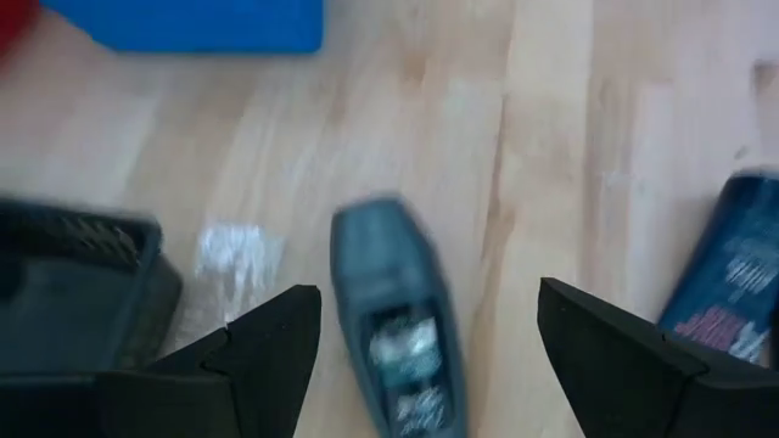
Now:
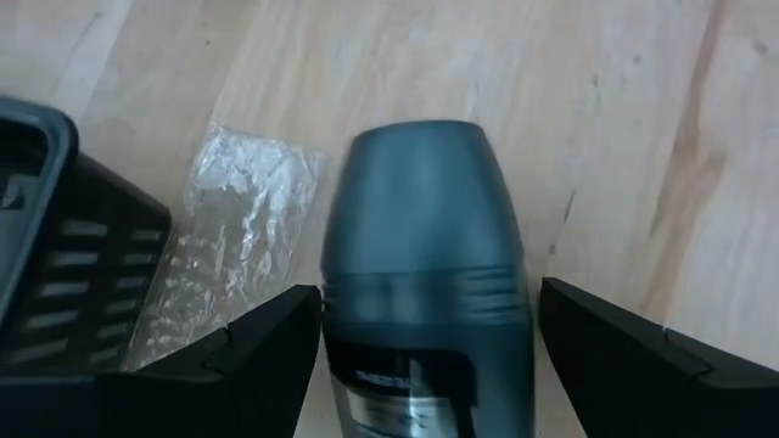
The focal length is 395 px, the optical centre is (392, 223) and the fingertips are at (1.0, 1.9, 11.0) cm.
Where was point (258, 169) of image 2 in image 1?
[243, 247]
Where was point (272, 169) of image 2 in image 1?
[253, 247]
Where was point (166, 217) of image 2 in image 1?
[181, 280]
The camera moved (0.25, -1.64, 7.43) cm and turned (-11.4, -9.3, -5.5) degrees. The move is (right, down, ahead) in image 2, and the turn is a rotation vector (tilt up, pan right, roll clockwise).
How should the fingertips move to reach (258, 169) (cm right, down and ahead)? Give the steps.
Same point in image 1: (243, 247)
Lens distortion: small
Corrected for the turn = (243, 247) rotated by (11.4, 9.3, 5.5) degrees = (314, 158)
Disparity in x = 314 - 258 = 56 px
Pixels from centre = 314 - 392 = -78 px
Depth = (focal length · move right - pixels from centre · move ahead) / disparity = (395 · 0.25 - (-78) · 7.43) / 56 = (98.75 - (-579.54)) / 56 = 678.29 / 56 = 12.1 cm
Right of the camera = (x - centre x) · depth / focal length = (258 - 392) · 12.1 / 395 = -4.1 cm
Down from the camera = (y - centre y) · depth / focal length = (169 - 223) · 12.1 / 395 = -1.7 cm
From the fingertips = (right, down, depth) - fingertips = (-4.1, -1.7, 12.1) - (1.0, 1.9, 11.0) = (-5.1, -3.6, 1.1) cm
Would closing now pinch that exact spot? no
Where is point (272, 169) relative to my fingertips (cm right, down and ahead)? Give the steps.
Same point in image 1: (253, 247)
Lens distortion: small
Corrected for the turn = (253, 247) rotated by (11.4, 9.3, 5.5) degrees = (323, 159)
Disparity in x = 323 - 272 = 51 px
Pixels from centre = 323 - 392 = -69 px
Depth = (focal length · move right - pixels from centre · move ahead) / disparity = (395 · 0.25 - (-69) · 7.43) / 51 = (98.75 - (-512.67)) / 51 = 611.42 / 51 = 12.0 cm
Right of the camera = (x - centre x) · depth / focal length = (272 - 392) · 12.0 / 395 = -3.6 cm
Down from the camera = (y - centre y) · depth / focal length = (169 - 223) · 12.0 / 395 = -1.6 cm
From the fingertips = (right, down, depth) - fingertips = (-3.6, -1.6, 12.0) - (1.0, 1.9, 11.0) = (-4.6, -3.5, 1.0) cm
Would closing now pinch that exact spot? no
